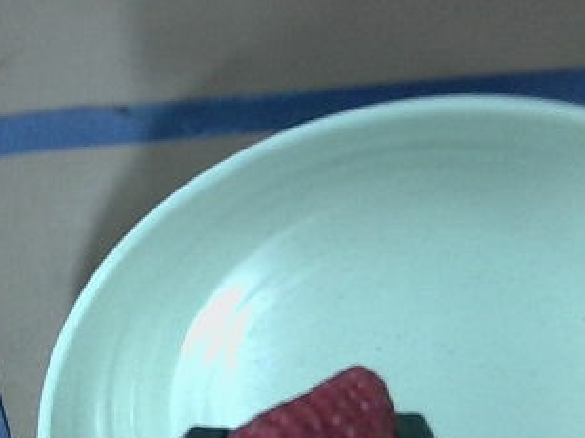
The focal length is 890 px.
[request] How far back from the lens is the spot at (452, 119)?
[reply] approximately 192 millimetres
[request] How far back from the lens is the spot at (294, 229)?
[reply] approximately 215 millimetres
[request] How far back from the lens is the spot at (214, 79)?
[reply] approximately 207 millimetres
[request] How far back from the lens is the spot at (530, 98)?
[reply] approximately 212 millimetres
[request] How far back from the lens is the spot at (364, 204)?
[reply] approximately 213 millimetres
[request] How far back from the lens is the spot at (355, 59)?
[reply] approximately 207 millimetres
